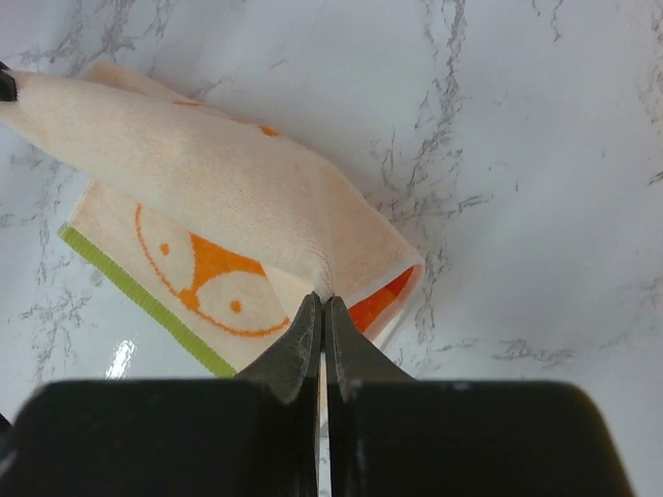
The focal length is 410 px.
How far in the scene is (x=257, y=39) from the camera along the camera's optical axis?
260 mm

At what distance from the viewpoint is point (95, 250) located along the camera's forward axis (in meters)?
0.304

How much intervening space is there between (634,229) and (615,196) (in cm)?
1.8

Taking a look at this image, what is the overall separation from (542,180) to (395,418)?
0.212 meters

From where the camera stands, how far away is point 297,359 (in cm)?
8.9

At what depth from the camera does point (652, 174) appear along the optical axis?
0.194 m

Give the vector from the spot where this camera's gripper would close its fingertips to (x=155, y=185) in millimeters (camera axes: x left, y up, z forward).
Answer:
(77, 50, 35)

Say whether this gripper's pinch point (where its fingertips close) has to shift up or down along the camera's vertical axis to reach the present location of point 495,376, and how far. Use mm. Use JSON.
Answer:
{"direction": "down", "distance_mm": 49}

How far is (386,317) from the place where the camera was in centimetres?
21.6

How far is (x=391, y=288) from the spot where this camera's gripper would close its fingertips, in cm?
6.2

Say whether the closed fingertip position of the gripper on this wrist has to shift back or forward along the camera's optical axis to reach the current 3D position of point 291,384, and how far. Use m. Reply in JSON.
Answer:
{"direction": "back", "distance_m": 0.076}

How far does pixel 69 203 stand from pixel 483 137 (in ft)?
1.014

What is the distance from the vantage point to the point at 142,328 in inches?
11.82

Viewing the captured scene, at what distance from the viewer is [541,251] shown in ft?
0.691

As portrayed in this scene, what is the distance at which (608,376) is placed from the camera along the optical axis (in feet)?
0.665

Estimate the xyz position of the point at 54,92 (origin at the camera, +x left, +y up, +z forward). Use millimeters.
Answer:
(142, 81, 206)

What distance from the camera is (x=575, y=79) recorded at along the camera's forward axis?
0.203 m

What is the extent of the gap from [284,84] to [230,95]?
0.130ft

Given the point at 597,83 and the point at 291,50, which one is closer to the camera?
the point at 597,83

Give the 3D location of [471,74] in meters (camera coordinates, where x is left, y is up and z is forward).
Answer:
(-0.077, 0.096, 0.219)

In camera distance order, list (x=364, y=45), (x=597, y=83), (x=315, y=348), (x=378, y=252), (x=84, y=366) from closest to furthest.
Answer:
(x=315, y=348) → (x=378, y=252) → (x=597, y=83) → (x=364, y=45) → (x=84, y=366)

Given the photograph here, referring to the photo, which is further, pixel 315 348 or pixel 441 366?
pixel 441 366

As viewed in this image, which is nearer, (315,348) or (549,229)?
(315,348)

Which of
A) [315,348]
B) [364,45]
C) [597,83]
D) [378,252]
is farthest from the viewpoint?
[364,45]

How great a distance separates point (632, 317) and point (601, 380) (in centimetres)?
3.5

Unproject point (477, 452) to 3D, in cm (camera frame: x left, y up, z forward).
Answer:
(-1.1, -1.6, 3.1)

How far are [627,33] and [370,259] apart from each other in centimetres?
17.0
